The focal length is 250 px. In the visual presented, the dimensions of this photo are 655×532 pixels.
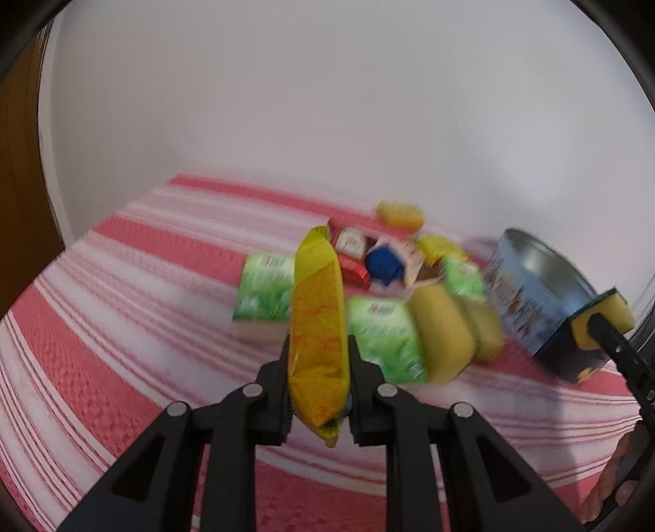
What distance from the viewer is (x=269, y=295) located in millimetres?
171

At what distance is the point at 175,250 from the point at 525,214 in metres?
0.541

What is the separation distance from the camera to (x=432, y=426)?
6.4cm

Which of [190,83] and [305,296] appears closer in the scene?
[305,296]

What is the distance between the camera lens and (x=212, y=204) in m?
0.319

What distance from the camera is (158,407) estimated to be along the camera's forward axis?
0.387ft

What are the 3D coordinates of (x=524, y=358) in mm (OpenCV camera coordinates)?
(216, 85, 193)

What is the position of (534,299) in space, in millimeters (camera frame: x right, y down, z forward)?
(217, 21, 187)

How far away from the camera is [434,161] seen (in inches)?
13.27

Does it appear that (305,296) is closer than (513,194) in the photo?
Yes

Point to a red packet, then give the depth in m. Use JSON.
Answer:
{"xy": [350, 246], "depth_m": 0.239}

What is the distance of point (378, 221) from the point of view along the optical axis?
351 mm

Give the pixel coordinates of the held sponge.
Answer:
(614, 311)

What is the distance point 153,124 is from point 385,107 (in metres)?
0.495

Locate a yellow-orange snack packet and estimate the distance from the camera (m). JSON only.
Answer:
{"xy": [317, 311], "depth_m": 0.098}

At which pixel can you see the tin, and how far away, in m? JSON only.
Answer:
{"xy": [532, 295], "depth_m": 0.190}

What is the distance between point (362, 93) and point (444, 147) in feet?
0.497

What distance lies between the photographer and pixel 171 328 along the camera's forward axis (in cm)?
16.5

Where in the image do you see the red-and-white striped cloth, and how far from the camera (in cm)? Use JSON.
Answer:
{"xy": [123, 327], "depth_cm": 15.2}

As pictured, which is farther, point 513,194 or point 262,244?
point 513,194

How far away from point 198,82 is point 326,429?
1.806 feet

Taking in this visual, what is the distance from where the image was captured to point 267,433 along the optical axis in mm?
64
